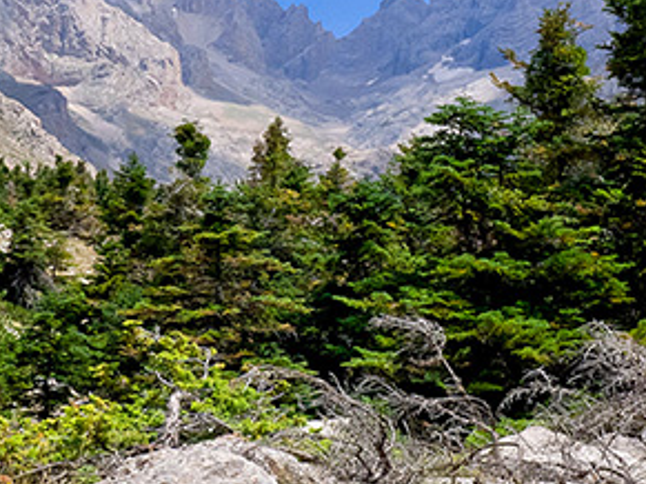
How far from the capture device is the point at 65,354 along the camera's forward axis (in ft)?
83.7

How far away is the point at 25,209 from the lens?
1565 inches

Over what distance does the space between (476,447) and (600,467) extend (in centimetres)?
202

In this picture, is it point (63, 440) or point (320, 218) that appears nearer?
point (63, 440)

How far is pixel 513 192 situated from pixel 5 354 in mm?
15240

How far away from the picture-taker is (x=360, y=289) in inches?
777

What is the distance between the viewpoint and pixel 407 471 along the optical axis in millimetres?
9481

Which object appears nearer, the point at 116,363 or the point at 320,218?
the point at 116,363

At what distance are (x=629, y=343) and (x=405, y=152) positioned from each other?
39.8ft

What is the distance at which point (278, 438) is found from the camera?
10.3m

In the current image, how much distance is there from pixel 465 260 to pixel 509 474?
6.81 m

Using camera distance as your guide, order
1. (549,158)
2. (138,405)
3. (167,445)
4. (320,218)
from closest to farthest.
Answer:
1. (167,445)
2. (138,405)
3. (549,158)
4. (320,218)

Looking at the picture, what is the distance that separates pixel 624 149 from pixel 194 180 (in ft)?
43.1

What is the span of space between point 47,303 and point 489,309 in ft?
54.1

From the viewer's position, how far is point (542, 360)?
48.2 feet

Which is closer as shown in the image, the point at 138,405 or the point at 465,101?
the point at 138,405

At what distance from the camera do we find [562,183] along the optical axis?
60.4 ft

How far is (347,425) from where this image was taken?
1057 centimetres

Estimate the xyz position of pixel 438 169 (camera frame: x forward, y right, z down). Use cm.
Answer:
(1807, 234, -149)

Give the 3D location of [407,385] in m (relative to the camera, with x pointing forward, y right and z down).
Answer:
(16.46, 1.53, 2.60)

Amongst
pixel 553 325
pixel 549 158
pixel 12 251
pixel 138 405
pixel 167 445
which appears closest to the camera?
pixel 167 445

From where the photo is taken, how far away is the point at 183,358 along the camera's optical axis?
1336 centimetres

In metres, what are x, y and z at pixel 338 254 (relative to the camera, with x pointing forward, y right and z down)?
(21.61, 0.36, 0.27)
